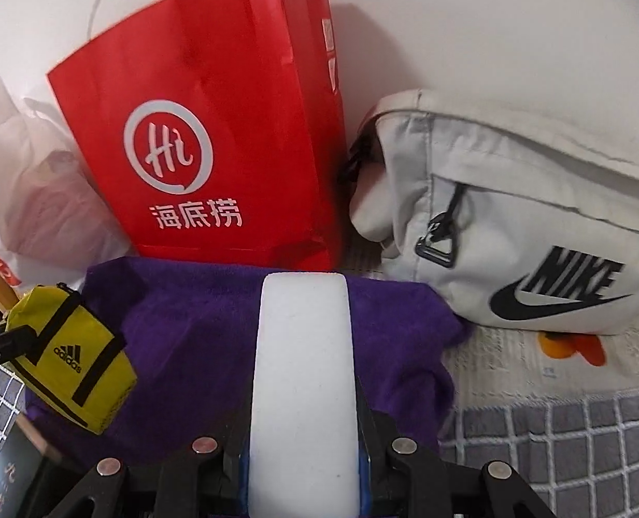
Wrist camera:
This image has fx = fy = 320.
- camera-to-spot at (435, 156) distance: 20 cm
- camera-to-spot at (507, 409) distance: 19 cm
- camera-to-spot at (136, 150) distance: 22 cm
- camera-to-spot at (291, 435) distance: 8 cm
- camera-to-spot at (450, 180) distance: 21 cm
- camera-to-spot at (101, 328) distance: 19 cm
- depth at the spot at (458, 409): 20 cm
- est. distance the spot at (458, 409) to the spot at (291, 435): 17 cm
